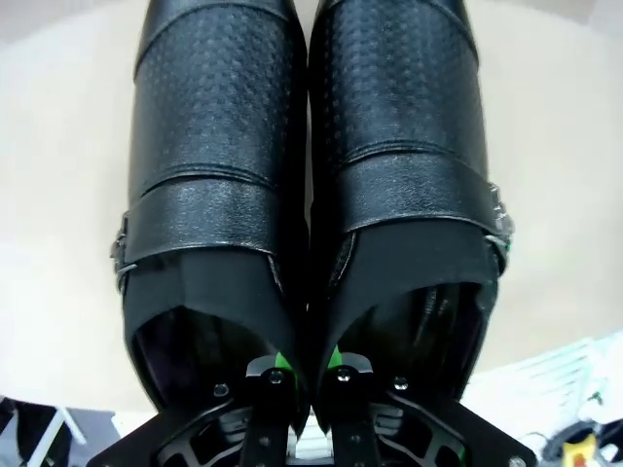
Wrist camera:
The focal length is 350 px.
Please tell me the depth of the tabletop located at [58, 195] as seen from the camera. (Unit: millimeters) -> 214
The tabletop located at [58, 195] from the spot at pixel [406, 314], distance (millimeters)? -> 247
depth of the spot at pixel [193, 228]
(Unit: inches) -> 3.8
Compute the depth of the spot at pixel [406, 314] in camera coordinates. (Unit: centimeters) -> 12.2
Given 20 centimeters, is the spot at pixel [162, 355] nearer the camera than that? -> yes
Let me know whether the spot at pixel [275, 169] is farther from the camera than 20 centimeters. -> no
